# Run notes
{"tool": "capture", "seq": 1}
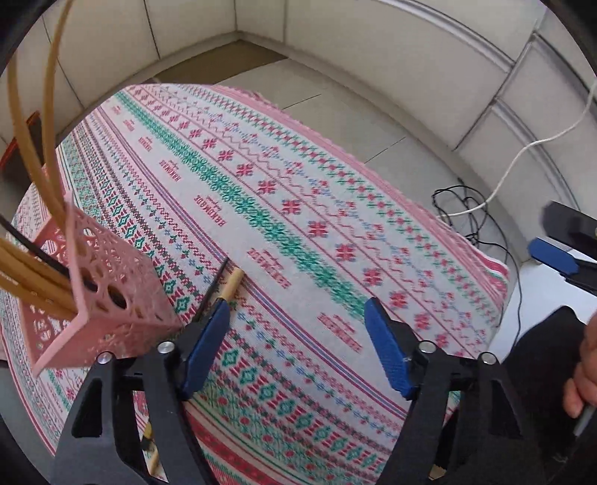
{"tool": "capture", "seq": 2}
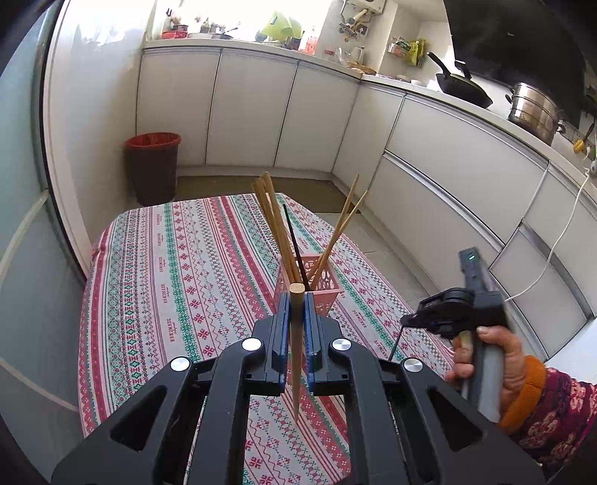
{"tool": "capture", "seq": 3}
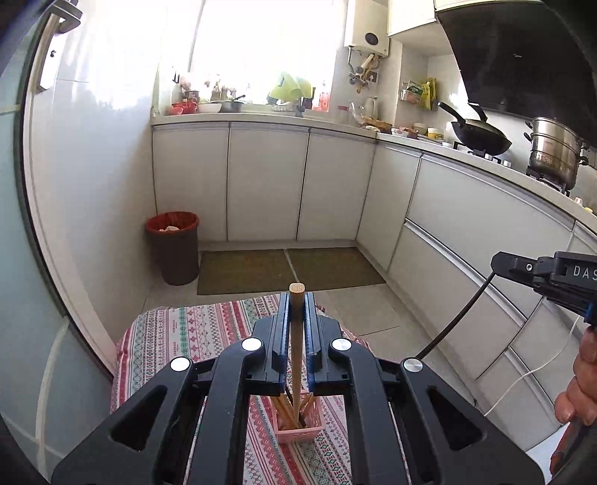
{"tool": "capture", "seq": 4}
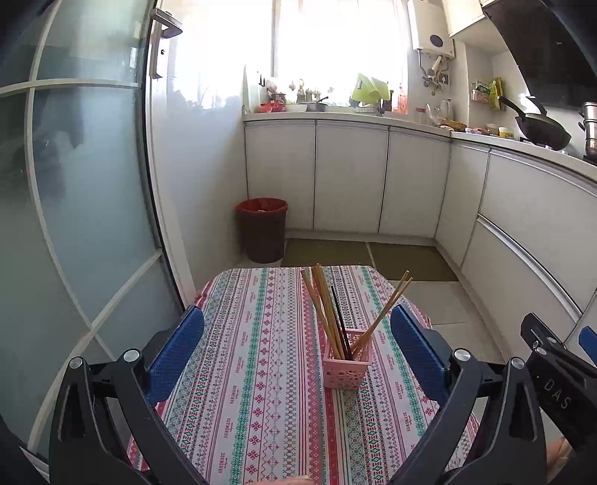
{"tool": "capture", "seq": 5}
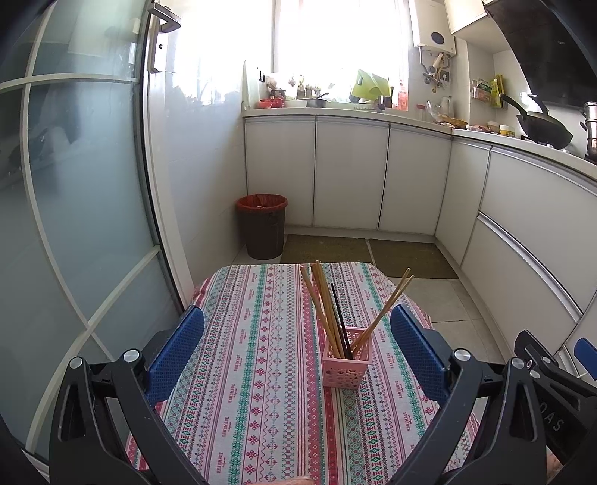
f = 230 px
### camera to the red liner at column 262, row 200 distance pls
1298 mm

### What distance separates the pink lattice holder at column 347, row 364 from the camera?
321 mm

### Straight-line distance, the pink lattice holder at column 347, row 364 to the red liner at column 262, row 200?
1108 mm

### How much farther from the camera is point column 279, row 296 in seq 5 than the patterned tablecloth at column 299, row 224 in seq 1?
415 mm

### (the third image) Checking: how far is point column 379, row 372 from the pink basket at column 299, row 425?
365 mm

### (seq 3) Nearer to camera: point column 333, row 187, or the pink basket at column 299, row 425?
the pink basket at column 299, row 425

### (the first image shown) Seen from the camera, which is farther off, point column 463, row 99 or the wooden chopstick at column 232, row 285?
point column 463, row 99

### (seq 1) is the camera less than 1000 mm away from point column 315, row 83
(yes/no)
yes

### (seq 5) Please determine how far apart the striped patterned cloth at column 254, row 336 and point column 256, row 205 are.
931 mm

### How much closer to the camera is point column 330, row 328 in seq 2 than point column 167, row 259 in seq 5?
380 mm

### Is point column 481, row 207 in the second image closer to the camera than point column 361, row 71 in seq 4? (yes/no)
yes

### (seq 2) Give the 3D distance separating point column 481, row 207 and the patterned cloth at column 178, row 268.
916 mm

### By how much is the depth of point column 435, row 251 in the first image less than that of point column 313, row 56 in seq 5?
1209 mm

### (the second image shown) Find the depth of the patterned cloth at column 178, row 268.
390 mm

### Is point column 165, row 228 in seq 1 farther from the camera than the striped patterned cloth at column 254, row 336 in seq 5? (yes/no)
no

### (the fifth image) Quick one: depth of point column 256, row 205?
1297 mm

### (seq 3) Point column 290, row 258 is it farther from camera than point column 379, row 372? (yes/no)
yes

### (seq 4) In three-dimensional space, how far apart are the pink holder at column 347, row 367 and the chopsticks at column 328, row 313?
98 mm

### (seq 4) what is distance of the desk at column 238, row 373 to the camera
401 mm

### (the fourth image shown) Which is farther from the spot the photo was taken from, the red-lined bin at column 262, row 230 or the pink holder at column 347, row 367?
the red-lined bin

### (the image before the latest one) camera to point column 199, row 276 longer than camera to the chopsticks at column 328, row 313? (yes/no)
yes

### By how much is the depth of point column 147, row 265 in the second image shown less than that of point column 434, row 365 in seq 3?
370 mm

